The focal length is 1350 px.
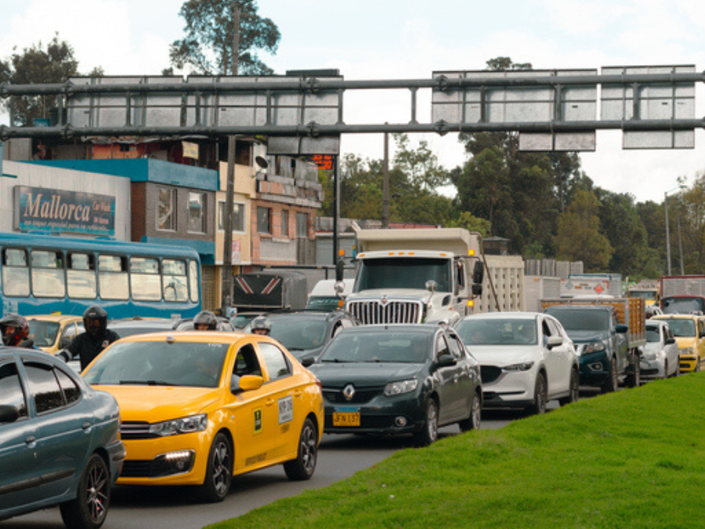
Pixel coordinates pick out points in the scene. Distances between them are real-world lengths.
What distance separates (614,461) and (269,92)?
62.6 feet

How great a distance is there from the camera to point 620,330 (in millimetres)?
26936

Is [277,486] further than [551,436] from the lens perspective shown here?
No

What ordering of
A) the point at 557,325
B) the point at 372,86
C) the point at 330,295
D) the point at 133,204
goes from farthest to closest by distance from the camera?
the point at 133,204 → the point at 330,295 → the point at 372,86 → the point at 557,325

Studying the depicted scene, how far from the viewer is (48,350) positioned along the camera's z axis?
70.8ft

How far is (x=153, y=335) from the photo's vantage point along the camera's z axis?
12387 mm

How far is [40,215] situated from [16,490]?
35.9 meters

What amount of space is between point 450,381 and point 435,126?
13.6 metres

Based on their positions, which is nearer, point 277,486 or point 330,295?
point 277,486

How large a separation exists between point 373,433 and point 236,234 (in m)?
41.7

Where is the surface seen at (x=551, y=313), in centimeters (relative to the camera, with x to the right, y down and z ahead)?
(408, 99, 2758)

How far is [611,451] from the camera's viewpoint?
538 inches

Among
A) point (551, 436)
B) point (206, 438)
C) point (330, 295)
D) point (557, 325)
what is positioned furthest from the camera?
point (330, 295)

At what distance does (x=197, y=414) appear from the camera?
10.8 metres

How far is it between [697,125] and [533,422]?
46.7 ft

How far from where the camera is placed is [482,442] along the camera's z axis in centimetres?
1388

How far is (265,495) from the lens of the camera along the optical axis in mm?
11680

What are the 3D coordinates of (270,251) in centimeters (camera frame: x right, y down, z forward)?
(-371, -60, 6099)

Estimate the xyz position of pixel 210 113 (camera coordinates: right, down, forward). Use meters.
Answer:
(-3.27, -3.48, 30.89)

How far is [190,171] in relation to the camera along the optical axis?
5365 cm

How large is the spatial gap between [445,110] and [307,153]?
3.28m

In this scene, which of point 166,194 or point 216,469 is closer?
point 216,469

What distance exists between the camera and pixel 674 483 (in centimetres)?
1094
